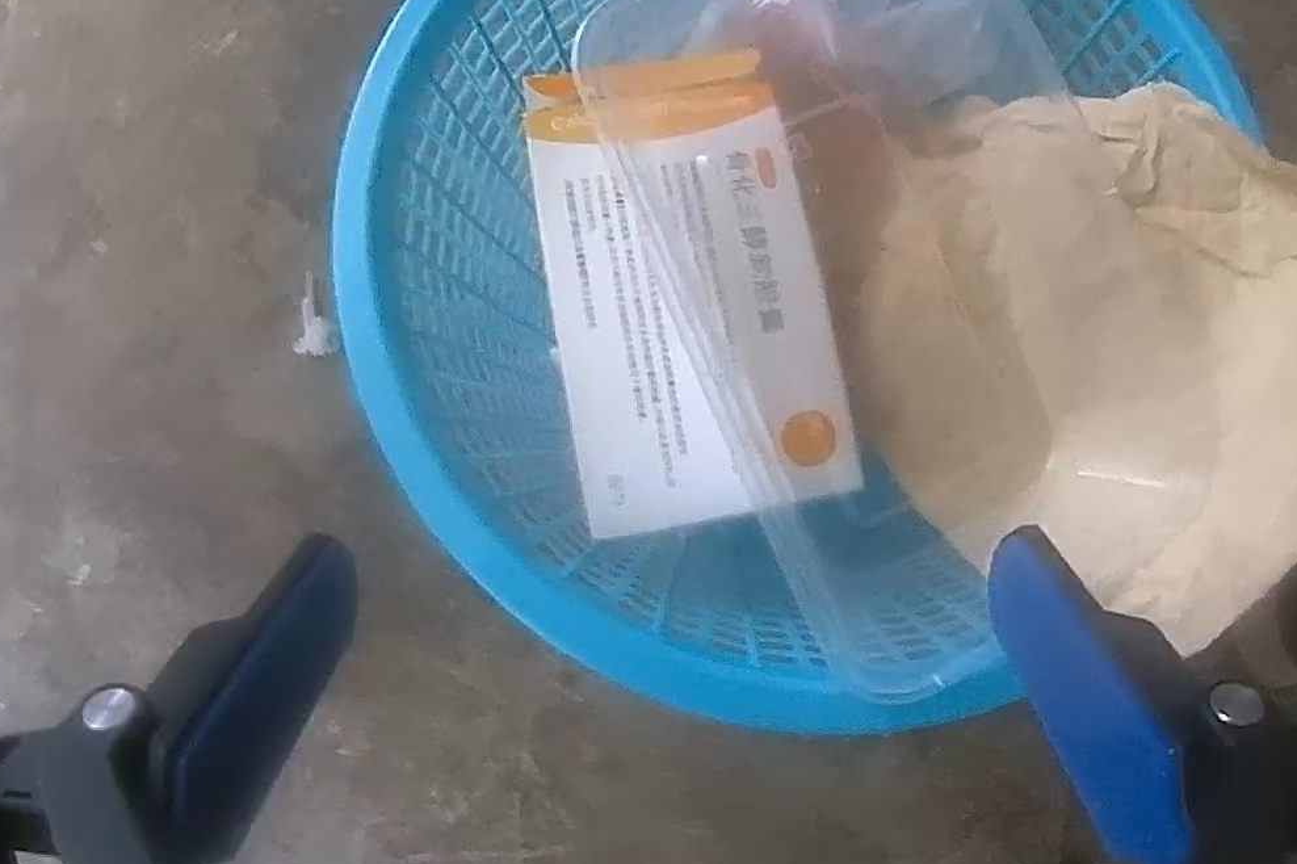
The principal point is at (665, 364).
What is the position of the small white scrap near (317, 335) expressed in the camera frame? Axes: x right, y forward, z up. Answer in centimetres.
-19.1, 39.8, -0.7
